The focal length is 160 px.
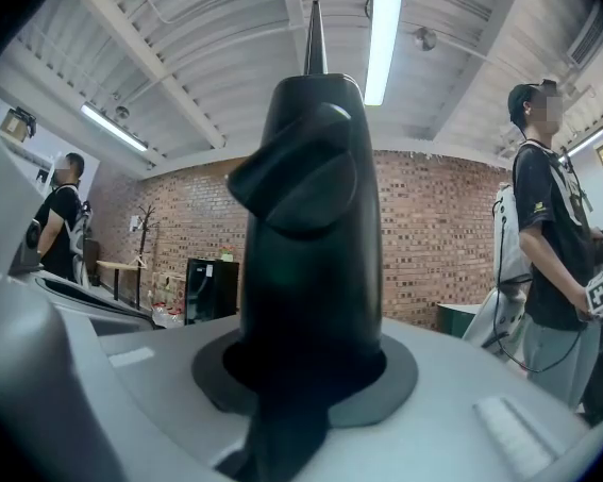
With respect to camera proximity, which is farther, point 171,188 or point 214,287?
point 171,188

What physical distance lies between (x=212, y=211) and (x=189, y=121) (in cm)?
104.9

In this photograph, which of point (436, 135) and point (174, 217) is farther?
point (174, 217)

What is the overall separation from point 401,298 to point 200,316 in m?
1.665

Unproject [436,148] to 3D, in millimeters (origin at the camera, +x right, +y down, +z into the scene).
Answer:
(1536, -1041, 1311)

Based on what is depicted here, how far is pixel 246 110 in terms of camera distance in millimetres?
1379

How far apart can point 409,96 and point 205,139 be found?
248.4 cm

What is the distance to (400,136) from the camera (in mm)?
1404

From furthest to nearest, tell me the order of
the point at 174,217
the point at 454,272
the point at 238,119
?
the point at 174,217
the point at 238,119
the point at 454,272

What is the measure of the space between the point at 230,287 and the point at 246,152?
58.11 inches

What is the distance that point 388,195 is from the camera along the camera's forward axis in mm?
1348

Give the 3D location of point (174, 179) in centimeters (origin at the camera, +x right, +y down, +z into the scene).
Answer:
(-177.5, -82.3, 184.5)

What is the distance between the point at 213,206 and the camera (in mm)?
1652

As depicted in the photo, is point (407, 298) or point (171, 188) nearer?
point (407, 298)

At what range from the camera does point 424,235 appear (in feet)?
4.063

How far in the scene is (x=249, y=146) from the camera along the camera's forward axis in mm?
1694

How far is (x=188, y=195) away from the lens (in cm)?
174.8

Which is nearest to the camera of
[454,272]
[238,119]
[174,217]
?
[454,272]

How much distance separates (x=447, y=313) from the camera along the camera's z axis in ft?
3.227

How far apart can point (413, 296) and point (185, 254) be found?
2337mm

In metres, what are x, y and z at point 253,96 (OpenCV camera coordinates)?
(-0.496, -1.406, 1.212)

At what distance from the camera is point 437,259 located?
1.188 metres

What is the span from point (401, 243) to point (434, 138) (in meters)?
1.356
